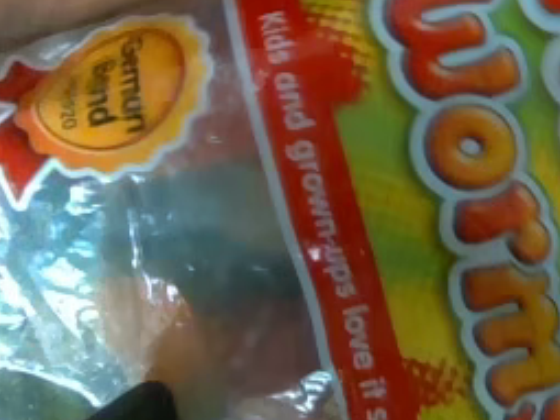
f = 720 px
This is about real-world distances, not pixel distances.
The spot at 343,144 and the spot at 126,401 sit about 1.6 in from each other.
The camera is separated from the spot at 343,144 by 3.7 in.
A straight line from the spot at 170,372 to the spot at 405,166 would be 1.7 in long.
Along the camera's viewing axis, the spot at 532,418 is 3.6 in out.
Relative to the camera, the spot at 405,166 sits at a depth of 3.6 in.
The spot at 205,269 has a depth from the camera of 3.9 in.
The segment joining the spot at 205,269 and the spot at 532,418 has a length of 1.9 in.
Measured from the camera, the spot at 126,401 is 3.6 in away.
